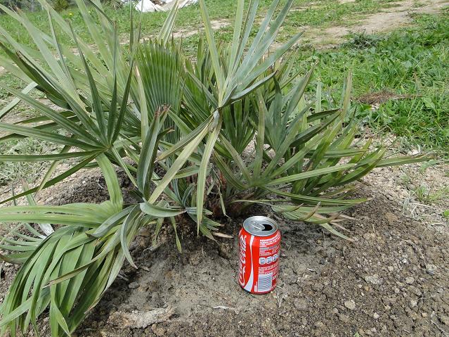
How wide do my fingers need to spread to hold the red soda can at (258, 255)? -> 6.1 centimetres.
What is the direct line distance between the aluminum can top at (260, 226) and the red soda can at (258, 255)? -> 4.6 centimetres.
i need the depth for the red soda can at (258, 255) -> 82.7 centimetres.
Find the distance between the aluminum can top and the camera. -> 84.6 centimetres.
how big is the red soda can at (258, 255) lengthwise -> 12.2 centimetres.
